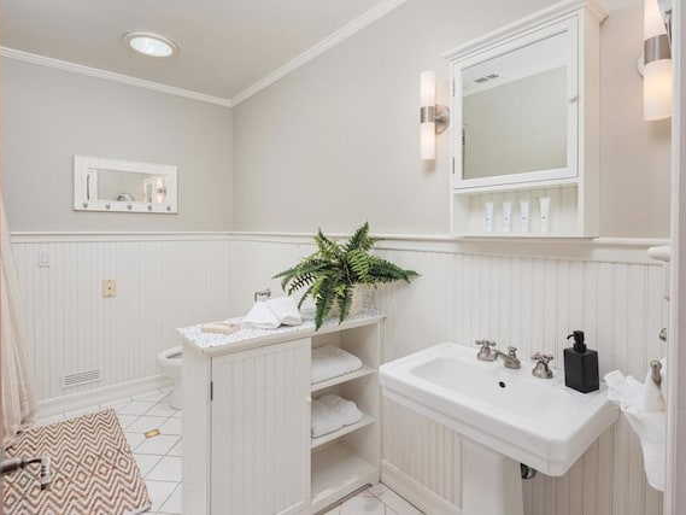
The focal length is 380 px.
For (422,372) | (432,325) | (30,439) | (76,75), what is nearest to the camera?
(422,372)

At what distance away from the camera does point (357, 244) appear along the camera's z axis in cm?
189

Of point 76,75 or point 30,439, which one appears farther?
point 76,75

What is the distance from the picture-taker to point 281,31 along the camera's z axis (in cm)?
224

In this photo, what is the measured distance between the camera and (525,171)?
1.36 metres

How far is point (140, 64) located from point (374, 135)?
1825 millimetres

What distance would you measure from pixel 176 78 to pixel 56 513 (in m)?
2.78

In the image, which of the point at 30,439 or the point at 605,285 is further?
the point at 30,439

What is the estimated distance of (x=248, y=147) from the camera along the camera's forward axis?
125 inches

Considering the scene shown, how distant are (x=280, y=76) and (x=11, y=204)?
1986mm

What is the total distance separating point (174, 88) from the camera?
120 inches

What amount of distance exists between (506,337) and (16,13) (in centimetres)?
295

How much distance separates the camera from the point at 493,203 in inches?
60.6

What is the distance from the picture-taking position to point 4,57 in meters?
2.40

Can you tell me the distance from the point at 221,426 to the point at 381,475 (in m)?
0.99

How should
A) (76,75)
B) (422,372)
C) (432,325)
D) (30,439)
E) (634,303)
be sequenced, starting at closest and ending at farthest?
(634,303), (422,372), (432,325), (30,439), (76,75)

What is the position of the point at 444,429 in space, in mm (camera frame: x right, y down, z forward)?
(447, 762, 1681)

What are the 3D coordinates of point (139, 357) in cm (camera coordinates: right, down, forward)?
(-159, 78, 294)

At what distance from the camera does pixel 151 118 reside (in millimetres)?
2977

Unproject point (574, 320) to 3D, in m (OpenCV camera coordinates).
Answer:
(0.81, 0.22, 1.34)

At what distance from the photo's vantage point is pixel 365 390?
2.00 metres

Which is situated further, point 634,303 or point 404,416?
point 404,416

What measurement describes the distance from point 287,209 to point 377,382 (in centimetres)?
138
